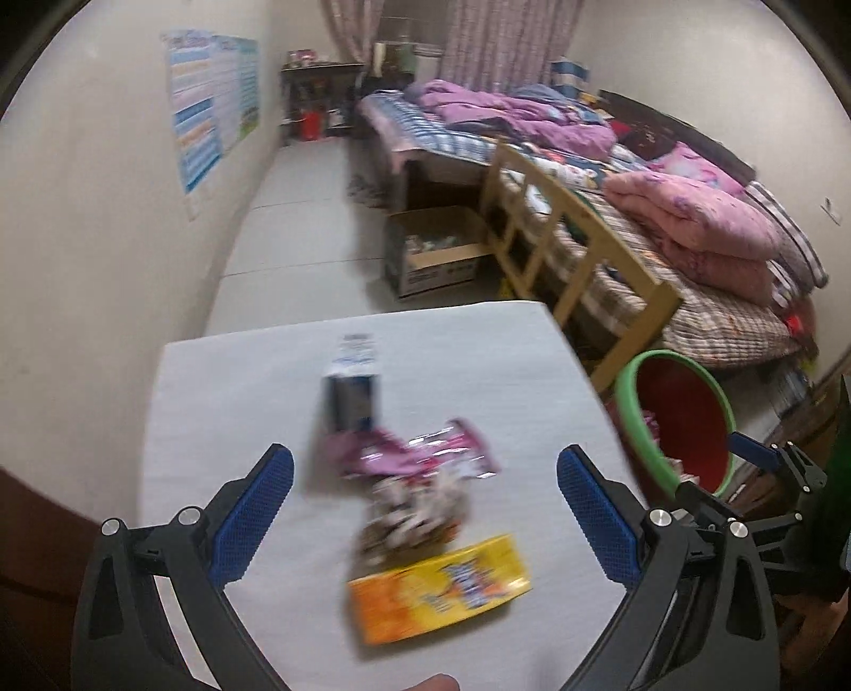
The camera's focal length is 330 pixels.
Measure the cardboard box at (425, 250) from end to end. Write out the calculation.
True span ≈ 34.7 cm
Edges: (384, 257), (486, 240)
Apparent span = √((486 − 384)² + (257 − 240)²) = 103 px
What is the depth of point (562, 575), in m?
0.24
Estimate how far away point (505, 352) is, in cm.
40.2
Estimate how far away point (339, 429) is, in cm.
24.2
